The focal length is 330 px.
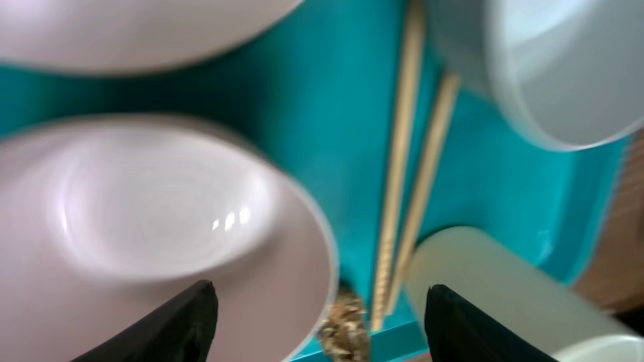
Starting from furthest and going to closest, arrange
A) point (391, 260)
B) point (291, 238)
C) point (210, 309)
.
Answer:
point (391, 260)
point (291, 238)
point (210, 309)

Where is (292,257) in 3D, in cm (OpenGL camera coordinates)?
(-1.3, -3.3, -14.2)

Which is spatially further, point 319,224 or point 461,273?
point 461,273

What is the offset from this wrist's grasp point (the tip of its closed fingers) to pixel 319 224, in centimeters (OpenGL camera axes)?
(0.0, 1.8, -2.3)

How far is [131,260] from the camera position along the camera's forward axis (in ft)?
0.467

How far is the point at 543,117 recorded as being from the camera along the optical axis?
0.396 ft

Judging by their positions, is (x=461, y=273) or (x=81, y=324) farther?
(x=461, y=273)

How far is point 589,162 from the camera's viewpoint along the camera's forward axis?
18.3 centimetres

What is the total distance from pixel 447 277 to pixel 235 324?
0.342 feet

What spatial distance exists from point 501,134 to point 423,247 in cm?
7.3

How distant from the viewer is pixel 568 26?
14.1 centimetres

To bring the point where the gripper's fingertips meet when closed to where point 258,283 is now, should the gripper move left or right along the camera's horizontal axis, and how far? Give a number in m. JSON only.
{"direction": "left", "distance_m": 0.030}

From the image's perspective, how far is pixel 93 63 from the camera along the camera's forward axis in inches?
3.73

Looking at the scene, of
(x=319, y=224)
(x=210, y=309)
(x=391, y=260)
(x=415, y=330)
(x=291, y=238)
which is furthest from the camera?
(x=415, y=330)

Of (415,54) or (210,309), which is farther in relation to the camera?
(415,54)

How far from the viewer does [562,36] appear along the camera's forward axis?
14.1 cm

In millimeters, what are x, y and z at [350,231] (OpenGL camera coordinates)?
(14, -26, -172)

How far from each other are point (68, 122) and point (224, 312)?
0.103m

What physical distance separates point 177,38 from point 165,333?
0.085m

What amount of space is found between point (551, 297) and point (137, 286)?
17.9 centimetres

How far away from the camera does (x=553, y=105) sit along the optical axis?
12.8 cm

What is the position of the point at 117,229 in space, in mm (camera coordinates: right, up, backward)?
(-84, -20, -133)

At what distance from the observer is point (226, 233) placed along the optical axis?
0.491ft

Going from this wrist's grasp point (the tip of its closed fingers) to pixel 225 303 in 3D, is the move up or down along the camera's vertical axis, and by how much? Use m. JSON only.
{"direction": "down", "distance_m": 0.025}

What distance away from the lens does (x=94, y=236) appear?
0.131 m

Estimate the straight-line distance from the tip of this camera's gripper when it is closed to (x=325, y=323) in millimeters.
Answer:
93

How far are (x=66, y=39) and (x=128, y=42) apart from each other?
0.016m
